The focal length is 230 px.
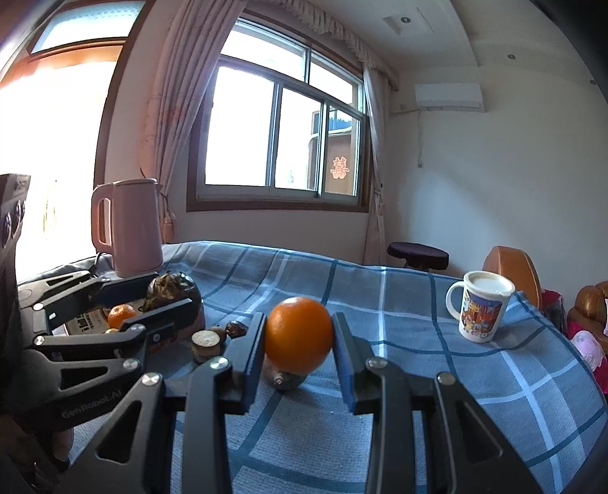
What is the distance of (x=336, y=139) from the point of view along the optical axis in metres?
2.053

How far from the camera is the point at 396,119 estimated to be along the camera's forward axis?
2.220 meters

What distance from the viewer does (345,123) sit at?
208.0cm

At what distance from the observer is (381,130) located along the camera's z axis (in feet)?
6.795

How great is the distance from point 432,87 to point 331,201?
5.892 ft

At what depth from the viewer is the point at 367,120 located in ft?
6.939

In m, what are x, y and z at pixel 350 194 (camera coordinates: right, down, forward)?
(0.569, -0.700, 2.376)

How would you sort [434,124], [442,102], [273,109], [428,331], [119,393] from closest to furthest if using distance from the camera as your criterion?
[119,393], [428,331], [273,109], [442,102], [434,124]

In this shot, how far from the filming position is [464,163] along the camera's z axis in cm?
178.0

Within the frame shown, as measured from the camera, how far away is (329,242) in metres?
2.130

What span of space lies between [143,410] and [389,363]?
8.7 cm

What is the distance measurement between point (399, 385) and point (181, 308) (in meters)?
0.124

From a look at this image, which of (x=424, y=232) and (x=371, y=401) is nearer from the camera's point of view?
(x=371, y=401)

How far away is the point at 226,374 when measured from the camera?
0.074m

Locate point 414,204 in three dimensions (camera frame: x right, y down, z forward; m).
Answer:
(1.324, -0.628, 2.321)

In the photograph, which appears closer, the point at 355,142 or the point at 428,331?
the point at 428,331

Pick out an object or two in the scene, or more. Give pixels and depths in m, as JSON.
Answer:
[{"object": "mug", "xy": [481, 310], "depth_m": 0.266}, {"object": "orange", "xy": [298, 334], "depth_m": 0.101}]

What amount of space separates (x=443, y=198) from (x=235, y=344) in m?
2.618
